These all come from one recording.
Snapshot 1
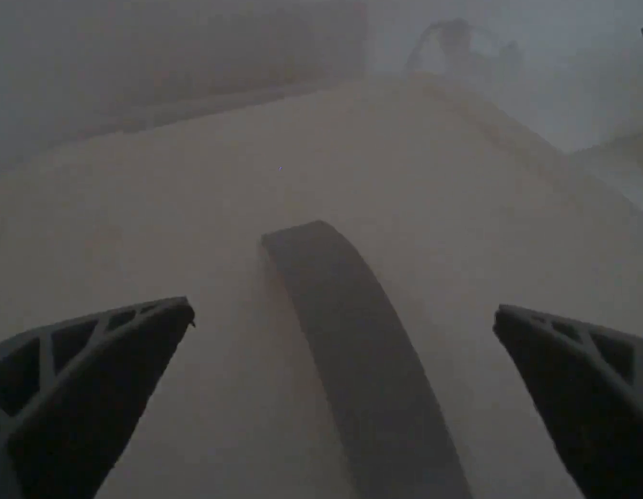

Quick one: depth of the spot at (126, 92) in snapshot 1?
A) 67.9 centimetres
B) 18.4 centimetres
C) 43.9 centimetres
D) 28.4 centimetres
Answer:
C
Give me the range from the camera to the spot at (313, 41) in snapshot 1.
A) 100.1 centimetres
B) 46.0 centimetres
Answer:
B
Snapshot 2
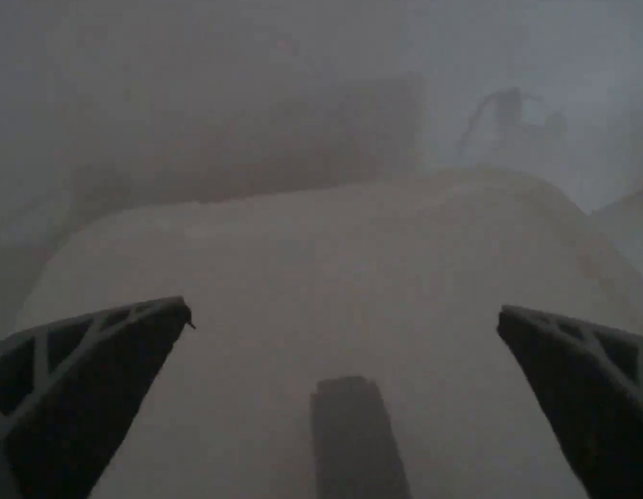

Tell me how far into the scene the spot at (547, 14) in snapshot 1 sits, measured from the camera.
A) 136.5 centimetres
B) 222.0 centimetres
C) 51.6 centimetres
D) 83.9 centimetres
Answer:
C
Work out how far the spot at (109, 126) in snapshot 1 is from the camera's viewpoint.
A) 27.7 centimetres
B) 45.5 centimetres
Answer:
B
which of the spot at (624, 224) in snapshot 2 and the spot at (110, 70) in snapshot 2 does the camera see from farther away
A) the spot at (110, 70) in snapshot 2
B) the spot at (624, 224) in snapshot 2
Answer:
B
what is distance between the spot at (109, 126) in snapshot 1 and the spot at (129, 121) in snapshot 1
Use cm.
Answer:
2.1 centimetres.
